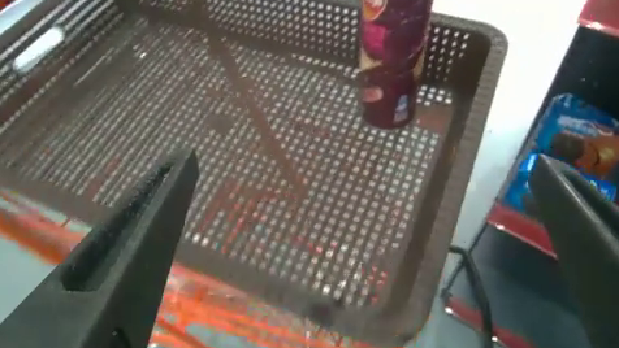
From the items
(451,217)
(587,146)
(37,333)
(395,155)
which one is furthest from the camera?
(587,146)

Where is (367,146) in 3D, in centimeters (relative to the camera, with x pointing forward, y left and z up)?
(47.4, -6.5, 3.1)

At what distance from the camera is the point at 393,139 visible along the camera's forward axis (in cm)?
47.3

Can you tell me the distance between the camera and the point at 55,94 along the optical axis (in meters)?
0.56

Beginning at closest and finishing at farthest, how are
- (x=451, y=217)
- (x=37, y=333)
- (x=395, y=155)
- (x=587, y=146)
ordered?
1. (x=37, y=333)
2. (x=451, y=217)
3. (x=395, y=155)
4. (x=587, y=146)

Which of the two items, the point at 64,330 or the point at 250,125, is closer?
the point at 64,330

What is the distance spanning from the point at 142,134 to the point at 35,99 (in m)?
0.16

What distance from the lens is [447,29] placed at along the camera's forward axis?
1.529 ft

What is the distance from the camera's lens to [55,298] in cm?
7.7

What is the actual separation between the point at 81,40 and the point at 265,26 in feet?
0.82

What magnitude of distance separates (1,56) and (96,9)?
0.463ft

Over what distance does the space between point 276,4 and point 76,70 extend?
28.2 cm

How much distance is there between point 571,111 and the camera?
27.79 inches

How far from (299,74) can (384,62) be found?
173 millimetres

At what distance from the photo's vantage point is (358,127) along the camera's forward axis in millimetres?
487

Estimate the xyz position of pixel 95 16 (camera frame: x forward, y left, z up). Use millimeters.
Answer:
(600, 292, 216)

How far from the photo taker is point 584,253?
9.7 cm

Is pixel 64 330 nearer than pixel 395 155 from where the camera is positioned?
Yes

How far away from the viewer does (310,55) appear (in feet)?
1.85

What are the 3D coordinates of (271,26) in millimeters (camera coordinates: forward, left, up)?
(567, 50, 193)

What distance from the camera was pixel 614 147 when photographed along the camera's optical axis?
0.67 m

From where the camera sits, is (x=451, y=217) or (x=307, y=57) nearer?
(x=451, y=217)
